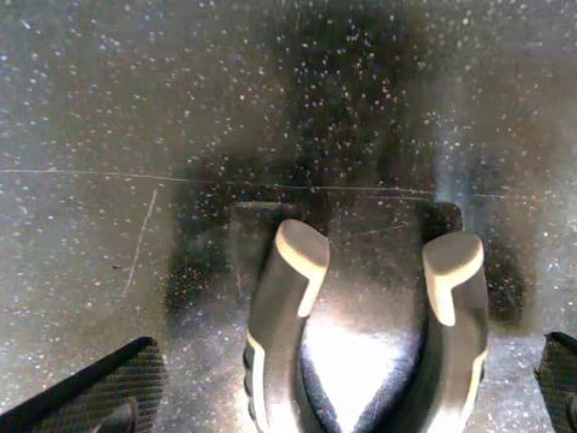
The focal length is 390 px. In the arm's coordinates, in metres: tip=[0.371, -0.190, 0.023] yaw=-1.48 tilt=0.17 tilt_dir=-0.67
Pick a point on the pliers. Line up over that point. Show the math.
Pliers: pixel (434, 408)
Going straight down, the gripper lands at: (340, 338)
Offset right in the picture ≈ 0.023 m
Offset up in the picture ≈ -0.011 m
Picture right, in the arm's axes = (cos(yaw), sin(yaw)) = (cos(-1.48), sin(-1.48)) = (0.091, -0.996)
Picture up, in the arm's axes = (-sin(yaw), cos(yaw)) = (0.996, 0.091)
Move = offset right × picture right + offset up × picture up = 0.023 × (0.091, -0.996) + (-0.011) × (0.996, 0.091) = (-0.009, -0.024) m
Goal = tip + move = (0.371, -0.190) + (-0.009, -0.024) = (0.362, -0.214) m
Length of the move = √((-0.009)² + (-0.024)²) = 0.026 m
Lined up already (within 0.02 m)? 0.026 ≥ 0.02, so no
